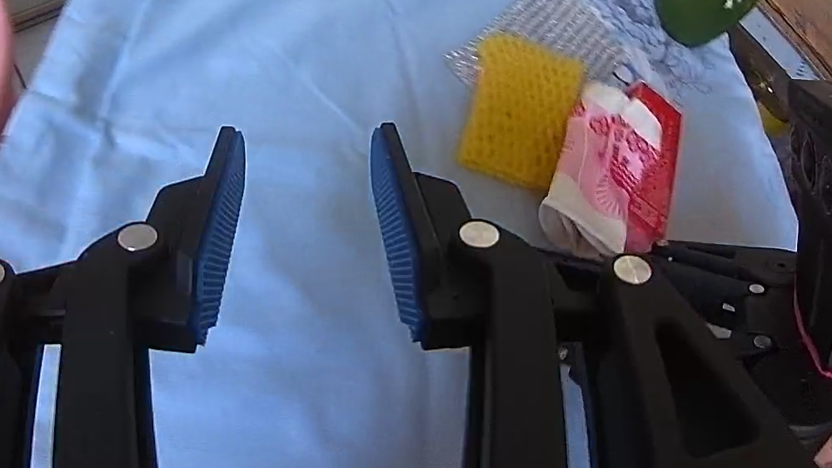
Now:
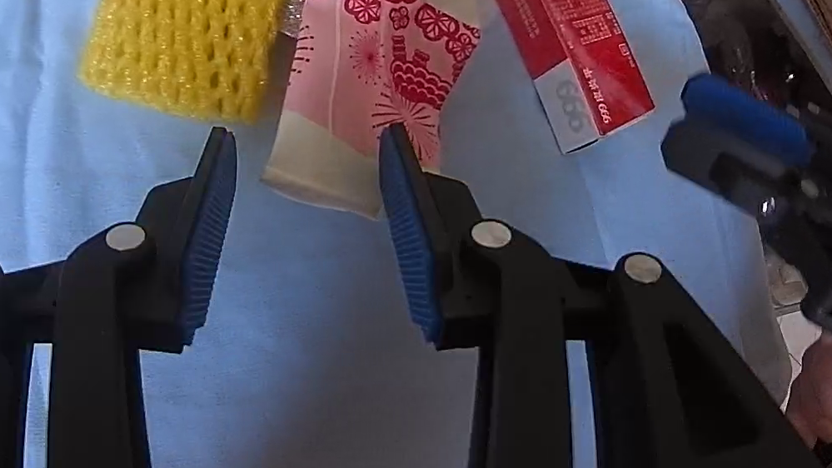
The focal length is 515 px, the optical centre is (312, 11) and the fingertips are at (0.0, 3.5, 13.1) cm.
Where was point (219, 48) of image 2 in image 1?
[540, 143]
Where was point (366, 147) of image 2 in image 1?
[599, 209]
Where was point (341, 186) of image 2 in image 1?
[599, 233]
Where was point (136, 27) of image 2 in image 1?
[498, 128]
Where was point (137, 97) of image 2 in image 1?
[499, 168]
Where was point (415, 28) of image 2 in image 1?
[624, 142]
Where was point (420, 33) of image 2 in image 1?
[627, 146]
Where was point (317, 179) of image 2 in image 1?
[588, 225]
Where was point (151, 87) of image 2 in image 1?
[507, 163]
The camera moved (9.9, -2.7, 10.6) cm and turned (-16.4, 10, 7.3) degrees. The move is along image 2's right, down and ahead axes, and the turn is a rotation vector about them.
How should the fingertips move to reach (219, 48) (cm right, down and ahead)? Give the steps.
Same point in image 1: (540, 143)
Lens distortion: too large to triangulate
Estimated depth ≈ 14.3 cm
Right of the camera = (x - centre x) × depth / focal length = (219 - 312) × 14.3 / 515 = -2.6 cm
Down from the camera = (y - centre y) × depth / focal length = (48 - 11) × 14.3 / 515 = 1.0 cm
From the fingertips = (right, down, depth) - fingertips = (-2.6, 1.0, 14.3) - (0.0, 3.5, 13.1) = (-2.6, -2.5, 1.2) cm
Between the fingers? no
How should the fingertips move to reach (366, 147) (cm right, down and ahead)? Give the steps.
Same point in image 1: (599, 209)
Lens distortion: too large to triangulate
Estimated depth ≈ 12.4 cm
Right of the camera = (x - centre x) × depth / focal length = (366 - 312) × 12.4 / 515 = 1.3 cm
Down from the camera = (y - centre y) × depth / focal length = (147 - 11) × 12.4 / 515 = 3.3 cm
From the fingertips = (right, down, depth) - fingertips = (1.3, 3.3, 12.4) - (0.0, 3.5, 13.1) = (1.3, -0.2, -0.7) cm
Between the fingers? yes
